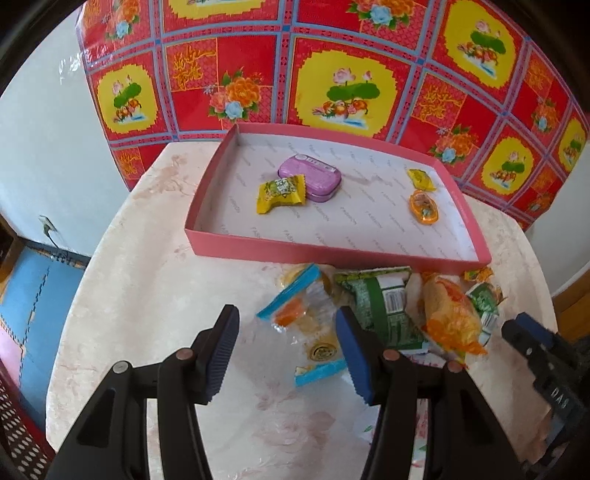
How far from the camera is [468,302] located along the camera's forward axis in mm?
112

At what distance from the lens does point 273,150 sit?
9.92 inches

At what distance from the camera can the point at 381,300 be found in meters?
0.123

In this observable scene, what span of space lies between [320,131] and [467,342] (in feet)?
0.838

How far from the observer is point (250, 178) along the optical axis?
8.66 inches

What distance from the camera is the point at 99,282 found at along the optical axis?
139 mm

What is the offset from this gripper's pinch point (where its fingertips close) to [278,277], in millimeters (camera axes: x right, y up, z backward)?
(-5, 16, -34)

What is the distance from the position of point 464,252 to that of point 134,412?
28.9 centimetres

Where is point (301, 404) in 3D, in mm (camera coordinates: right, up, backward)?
(9, -94, -116)

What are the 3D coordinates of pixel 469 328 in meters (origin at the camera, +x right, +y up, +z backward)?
(0.107, -0.044, -0.094)

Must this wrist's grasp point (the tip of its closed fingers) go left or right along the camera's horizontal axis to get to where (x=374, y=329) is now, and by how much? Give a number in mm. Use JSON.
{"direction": "right", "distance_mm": 51}

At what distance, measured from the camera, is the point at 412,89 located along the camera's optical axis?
17.5cm

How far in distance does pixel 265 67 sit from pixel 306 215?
0.171 meters

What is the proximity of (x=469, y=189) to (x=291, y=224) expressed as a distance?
1.027ft

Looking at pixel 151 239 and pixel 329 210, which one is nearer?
pixel 151 239

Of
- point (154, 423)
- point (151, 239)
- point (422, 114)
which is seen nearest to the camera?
point (154, 423)

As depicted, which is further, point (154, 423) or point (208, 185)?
point (208, 185)

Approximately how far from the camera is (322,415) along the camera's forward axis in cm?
11.2

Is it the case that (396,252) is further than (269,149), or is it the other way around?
(269,149)

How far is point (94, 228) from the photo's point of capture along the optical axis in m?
0.476

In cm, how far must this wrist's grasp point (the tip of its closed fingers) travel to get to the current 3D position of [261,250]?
4.5

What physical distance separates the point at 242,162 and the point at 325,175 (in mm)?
94

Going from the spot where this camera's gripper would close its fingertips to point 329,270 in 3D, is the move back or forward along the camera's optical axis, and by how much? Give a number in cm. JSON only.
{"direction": "forward", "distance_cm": 2.8}

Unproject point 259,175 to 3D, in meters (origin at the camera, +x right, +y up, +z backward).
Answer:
(-0.027, 0.078, -0.222)

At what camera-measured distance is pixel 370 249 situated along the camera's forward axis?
18.4cm

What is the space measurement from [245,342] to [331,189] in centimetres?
15.0

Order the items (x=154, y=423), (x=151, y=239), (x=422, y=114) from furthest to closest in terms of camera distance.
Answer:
1. (x=422, y=114)
2. (x=151, y=239)
3. (x=154, y=423)
